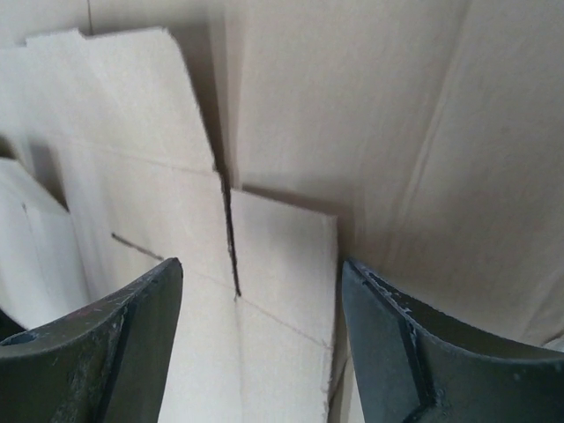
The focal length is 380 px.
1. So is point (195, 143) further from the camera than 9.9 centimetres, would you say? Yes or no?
yes
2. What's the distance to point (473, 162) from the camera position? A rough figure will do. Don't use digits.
eleven centimetres
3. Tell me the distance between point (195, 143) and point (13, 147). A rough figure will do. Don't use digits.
twenty-three centimetres
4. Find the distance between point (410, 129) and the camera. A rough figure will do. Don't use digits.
twelve centimetres
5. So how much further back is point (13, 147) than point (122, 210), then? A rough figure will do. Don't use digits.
seven centimetres
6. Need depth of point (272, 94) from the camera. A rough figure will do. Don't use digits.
fifteen centimetres
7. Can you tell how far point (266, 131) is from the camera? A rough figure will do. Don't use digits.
fifteen centimetres
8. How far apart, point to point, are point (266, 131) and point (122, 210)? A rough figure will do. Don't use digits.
thirteen centimetres
